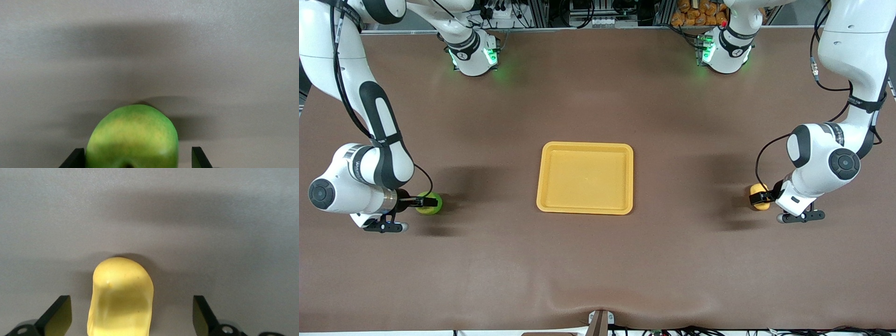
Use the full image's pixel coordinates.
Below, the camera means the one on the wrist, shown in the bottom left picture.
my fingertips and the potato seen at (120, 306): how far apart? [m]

The fingertips are 0.014 meters from the potato seen at (120, 306).

